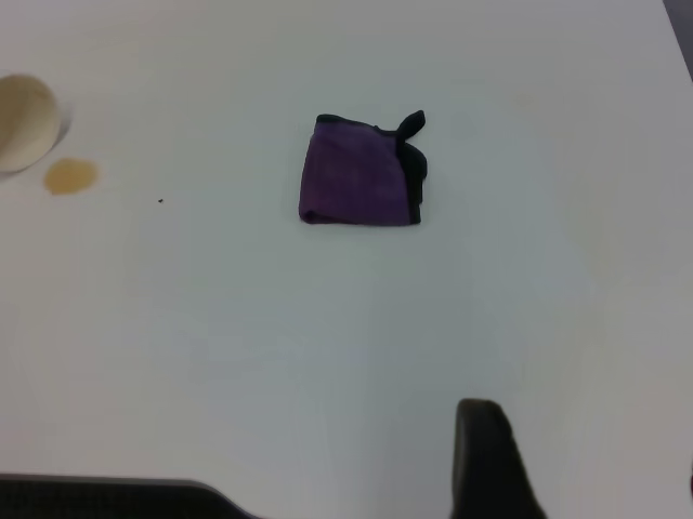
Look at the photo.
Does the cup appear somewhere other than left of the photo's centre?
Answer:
no
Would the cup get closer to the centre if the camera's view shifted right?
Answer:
no
